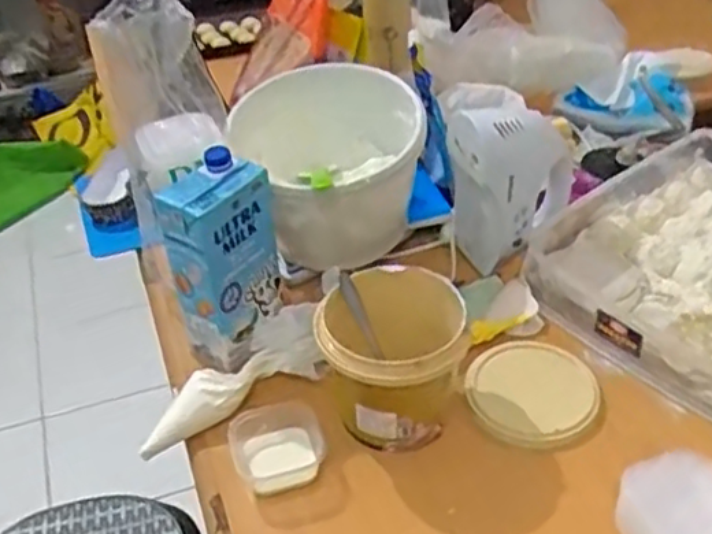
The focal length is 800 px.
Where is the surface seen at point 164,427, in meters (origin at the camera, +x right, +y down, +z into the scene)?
(-0.179, 0.151, 0.753)

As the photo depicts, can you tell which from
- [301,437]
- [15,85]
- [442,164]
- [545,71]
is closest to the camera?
[301,437]

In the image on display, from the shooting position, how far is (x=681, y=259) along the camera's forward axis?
876mm

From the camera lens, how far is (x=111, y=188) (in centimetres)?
109.9

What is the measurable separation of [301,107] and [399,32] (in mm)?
276

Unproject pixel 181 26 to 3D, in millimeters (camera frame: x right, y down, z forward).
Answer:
(-165, -227, 758)

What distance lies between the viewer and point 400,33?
1113 mm

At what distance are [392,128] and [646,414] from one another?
0.416 metres

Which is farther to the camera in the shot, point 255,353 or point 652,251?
point 652,251

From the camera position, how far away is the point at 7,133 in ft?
8.566

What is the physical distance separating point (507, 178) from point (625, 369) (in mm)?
226

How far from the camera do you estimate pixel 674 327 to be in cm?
79.4

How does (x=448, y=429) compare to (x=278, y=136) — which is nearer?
(x=448, y=429)

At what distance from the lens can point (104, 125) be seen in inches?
108.06

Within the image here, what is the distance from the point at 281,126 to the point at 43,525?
59.4cm

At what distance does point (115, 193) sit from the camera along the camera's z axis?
3.529 ft

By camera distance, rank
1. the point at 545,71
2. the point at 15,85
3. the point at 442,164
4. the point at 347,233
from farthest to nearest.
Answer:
the point at 15,85
the point at 545,71
the point at 442,164
the point at 347,233

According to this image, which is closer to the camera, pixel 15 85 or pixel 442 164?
pixel 442 164

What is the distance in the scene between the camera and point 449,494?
694 millimetres

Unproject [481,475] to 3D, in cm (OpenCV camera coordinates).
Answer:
(11.0, 18.4, 70.4)

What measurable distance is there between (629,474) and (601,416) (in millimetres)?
99

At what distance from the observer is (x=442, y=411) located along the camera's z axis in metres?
0.755

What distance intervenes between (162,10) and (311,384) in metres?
0.376
